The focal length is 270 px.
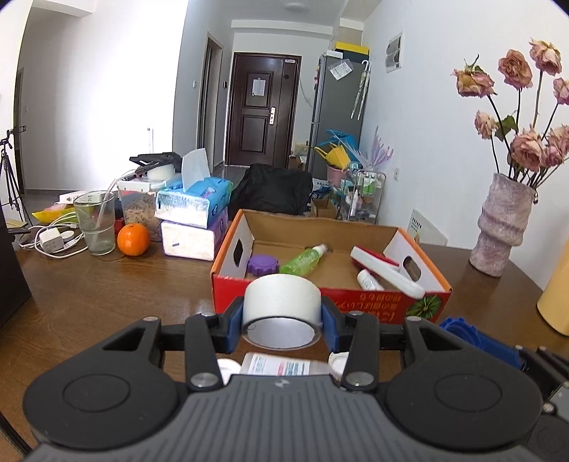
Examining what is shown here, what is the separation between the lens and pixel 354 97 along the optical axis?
8.580 ft

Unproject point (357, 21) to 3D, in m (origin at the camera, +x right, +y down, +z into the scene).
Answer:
(1.001, -2.925, 2.616)

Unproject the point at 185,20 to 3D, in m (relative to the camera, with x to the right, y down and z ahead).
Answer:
(-0.986, -2.193, 1.881)

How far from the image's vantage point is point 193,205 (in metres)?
0.42

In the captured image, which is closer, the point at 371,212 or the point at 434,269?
the point at 434,269

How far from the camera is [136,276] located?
1.266ft

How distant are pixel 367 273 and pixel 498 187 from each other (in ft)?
1.32

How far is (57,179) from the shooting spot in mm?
2552

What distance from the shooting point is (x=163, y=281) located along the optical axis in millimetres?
386

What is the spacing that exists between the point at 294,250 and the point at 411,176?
1.38 meters

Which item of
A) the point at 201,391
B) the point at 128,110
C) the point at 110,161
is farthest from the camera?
the point at 110,161

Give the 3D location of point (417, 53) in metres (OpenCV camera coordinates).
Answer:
(0.932, -1.276, 1.342)

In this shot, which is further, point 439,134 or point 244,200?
point 244,200

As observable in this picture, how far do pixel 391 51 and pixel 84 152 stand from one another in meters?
3.44

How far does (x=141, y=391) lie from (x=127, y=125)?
305.1 centimetres

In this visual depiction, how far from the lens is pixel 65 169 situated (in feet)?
8.20

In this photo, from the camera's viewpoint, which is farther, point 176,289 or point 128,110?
point 128,110

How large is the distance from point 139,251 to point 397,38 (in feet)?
7.83

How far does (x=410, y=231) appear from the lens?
1489 millimetres

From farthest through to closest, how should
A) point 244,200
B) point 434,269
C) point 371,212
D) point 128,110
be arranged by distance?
point 128,110 > point 371,212 > point 244,200 > point 434,269

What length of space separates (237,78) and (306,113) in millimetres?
1381

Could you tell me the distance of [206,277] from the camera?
16.38 inches

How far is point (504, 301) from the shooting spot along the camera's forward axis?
0.41 m
